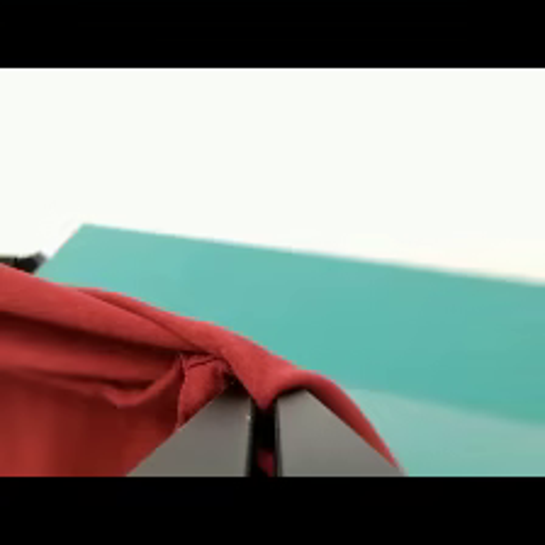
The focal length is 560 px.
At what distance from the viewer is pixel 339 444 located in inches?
4.66

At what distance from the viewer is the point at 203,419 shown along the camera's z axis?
0.421 feet

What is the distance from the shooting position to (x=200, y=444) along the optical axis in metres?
0.117

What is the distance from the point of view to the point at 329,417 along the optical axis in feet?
0.432

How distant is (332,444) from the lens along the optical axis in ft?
0.391

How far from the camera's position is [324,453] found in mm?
117

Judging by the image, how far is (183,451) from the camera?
4.49 inches
